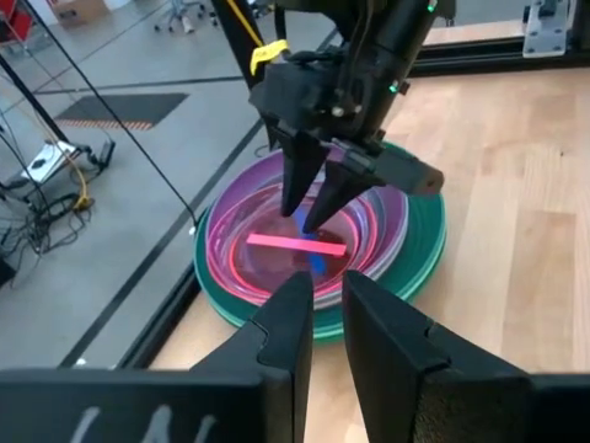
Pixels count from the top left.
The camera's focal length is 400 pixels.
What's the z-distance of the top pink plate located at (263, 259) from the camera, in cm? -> 37.4 cm.
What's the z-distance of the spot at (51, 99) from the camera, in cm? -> 403.5 cm.
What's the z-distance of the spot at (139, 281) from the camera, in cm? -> 181.2 cm.
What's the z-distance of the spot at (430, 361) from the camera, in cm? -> 6.1 cm.
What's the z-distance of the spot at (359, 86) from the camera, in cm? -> 28.5 cm.
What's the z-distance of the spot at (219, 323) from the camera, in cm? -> 40.8 cm.
